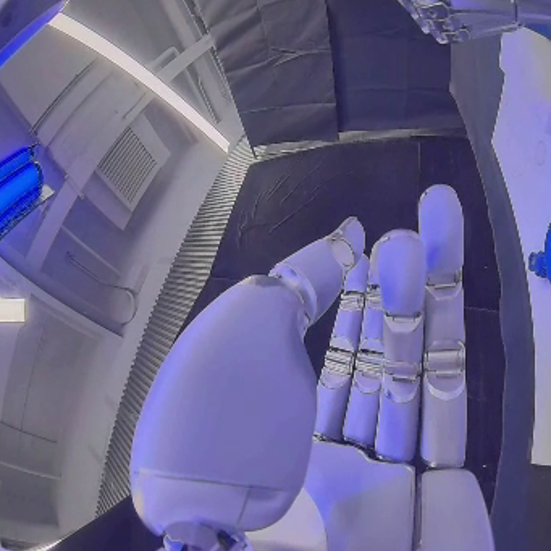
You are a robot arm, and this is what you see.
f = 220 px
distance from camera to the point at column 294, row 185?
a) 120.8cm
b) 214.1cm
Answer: a
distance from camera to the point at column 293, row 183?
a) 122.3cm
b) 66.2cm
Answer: a
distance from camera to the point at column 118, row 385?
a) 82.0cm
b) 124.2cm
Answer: b
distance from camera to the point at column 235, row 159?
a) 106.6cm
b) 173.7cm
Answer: b
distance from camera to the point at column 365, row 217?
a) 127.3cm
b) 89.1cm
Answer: b
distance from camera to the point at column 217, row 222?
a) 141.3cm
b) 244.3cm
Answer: a
